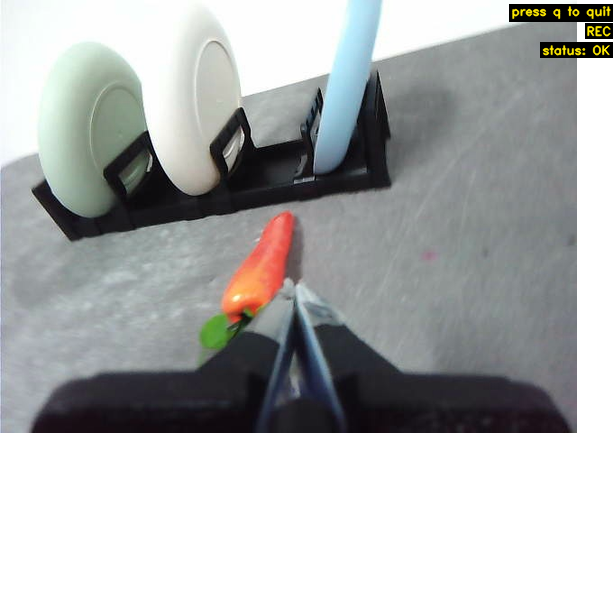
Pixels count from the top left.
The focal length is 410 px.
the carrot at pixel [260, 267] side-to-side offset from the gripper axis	Left by 2.6 cm.
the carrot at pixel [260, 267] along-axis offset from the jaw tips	15.2 cm.
